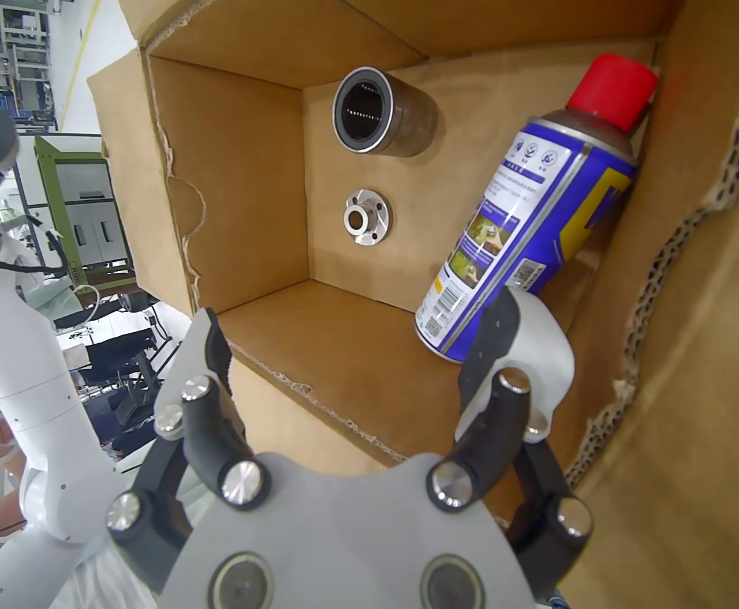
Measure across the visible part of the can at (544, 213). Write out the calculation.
True span: about 6.4 cm
Endpoints: (495, 173), (582, 243)
Span in the image = sqrt((582 - 495)^2 + (243 - 173)^2) = 112 px
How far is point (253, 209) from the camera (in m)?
0.262
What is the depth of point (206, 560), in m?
0.047
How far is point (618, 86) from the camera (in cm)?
11.5
